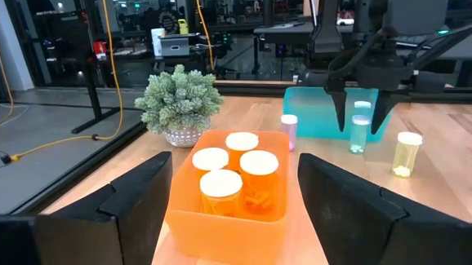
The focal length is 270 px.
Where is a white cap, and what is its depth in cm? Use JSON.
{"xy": [220, 182], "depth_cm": 28.6}
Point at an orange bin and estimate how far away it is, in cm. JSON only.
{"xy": [240, 240], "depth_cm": 24.7}
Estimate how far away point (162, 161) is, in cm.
9.5
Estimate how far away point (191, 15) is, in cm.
268.9
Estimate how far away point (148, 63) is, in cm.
222.8
